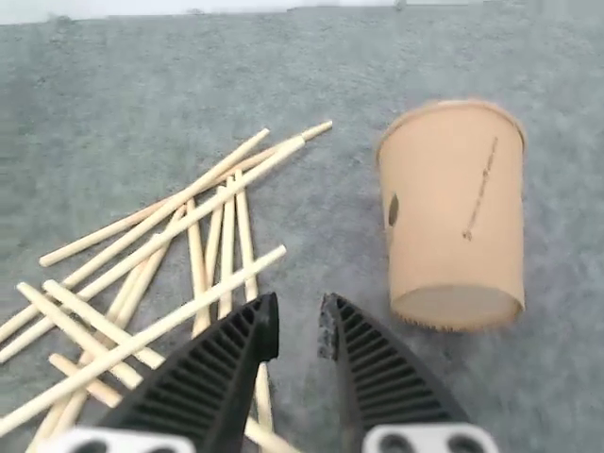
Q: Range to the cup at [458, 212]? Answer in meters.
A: approximately 0.167 m
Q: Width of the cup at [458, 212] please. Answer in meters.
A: approximately 0.058 m
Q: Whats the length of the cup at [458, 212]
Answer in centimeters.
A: approximately 9.8 cm
